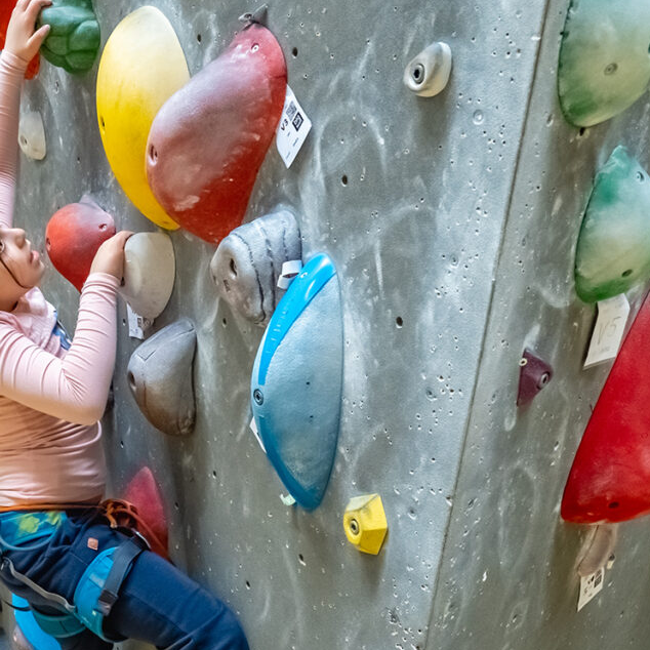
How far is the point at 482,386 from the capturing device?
33.8 inches

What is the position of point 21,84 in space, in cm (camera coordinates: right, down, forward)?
(-54, -43, 158)

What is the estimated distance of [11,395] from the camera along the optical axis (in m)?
1.27

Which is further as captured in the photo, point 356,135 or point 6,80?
point 6,80

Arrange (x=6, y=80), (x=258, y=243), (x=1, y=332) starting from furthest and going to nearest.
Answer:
(x=6, y=80) → (x=1, y=332) → (x=258, y=243)

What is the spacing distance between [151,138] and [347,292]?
0.32m

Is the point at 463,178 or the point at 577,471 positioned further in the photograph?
the point at 577,471

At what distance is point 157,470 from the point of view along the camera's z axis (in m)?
1.42

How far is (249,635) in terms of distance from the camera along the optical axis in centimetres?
123

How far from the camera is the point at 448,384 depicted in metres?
0.87

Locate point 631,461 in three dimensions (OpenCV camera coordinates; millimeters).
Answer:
(355, 160, 1014)

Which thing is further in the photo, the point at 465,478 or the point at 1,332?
the point at 1,332

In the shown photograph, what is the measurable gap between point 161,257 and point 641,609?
983 mm

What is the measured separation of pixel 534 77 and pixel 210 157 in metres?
0.42

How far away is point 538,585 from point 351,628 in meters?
0.25

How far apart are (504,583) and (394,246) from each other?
428 millimetres

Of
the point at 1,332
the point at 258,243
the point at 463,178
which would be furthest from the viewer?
the point at 1,332

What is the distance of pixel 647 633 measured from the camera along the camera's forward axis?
1530 mm

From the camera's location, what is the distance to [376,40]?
0.90 m

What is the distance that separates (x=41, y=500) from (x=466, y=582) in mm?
767

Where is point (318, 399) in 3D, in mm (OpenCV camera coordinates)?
(-8, 84, 978)

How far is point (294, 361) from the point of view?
96cm

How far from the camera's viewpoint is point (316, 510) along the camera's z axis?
1.06m
